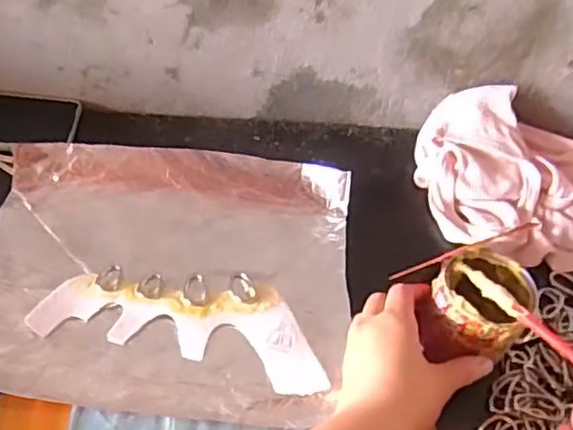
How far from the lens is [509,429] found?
17.74 inches

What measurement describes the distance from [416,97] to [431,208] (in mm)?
124

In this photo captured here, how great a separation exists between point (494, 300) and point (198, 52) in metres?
0.340

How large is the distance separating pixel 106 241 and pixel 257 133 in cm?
19.4

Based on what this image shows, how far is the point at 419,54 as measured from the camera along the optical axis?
606mm

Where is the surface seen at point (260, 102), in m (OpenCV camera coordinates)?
(-0.027, -0.112, 0.638)

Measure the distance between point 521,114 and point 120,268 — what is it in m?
0.424

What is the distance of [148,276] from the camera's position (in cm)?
50.1

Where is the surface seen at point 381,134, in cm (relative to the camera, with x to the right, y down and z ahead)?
(9.4, -8.0, 65.0)

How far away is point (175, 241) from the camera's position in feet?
1.753

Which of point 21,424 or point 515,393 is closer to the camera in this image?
point 21,424

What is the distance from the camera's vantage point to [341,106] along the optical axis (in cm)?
64.5

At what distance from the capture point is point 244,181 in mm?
566

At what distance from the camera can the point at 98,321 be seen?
468 millimetres

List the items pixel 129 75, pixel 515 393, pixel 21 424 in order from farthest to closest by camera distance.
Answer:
pixel 129 75
pixel 515 393
pixel 21 424

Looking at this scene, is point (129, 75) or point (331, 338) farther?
point (129, 75)

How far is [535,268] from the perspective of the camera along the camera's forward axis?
55.6 cm

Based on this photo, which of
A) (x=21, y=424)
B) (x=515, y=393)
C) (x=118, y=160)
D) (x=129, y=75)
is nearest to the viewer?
(x=21, y=424)

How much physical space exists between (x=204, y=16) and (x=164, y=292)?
24.9 cm

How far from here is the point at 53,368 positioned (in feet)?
1.436

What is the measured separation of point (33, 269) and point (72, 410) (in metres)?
0.127

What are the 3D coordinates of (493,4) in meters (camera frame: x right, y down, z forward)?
(0.176, -0.180, 0.564)

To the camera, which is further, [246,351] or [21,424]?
[246,351]
